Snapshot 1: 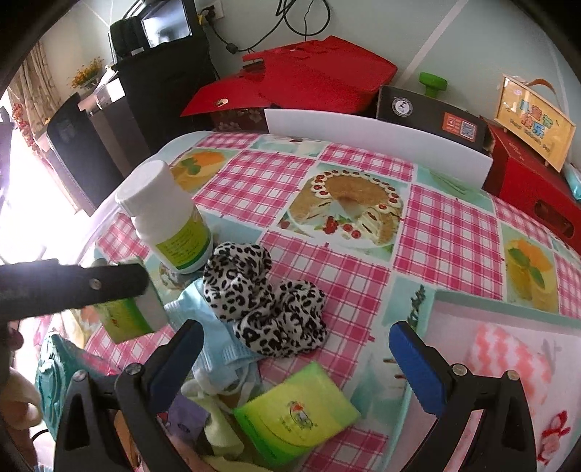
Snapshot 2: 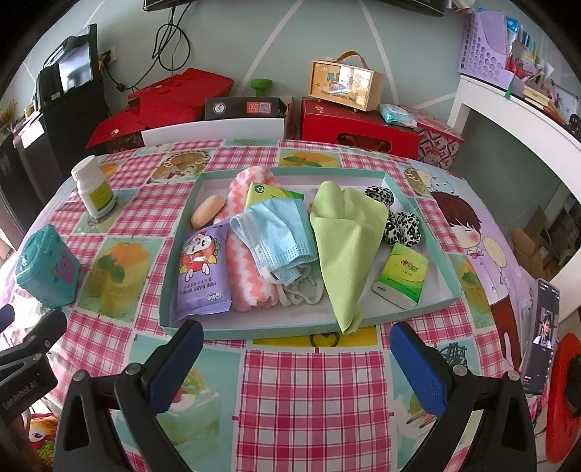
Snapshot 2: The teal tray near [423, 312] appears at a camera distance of nineteen centimetres.
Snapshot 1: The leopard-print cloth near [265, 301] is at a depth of fourteen centimetres.
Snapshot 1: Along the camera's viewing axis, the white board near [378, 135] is twenty-nine centimetres out.
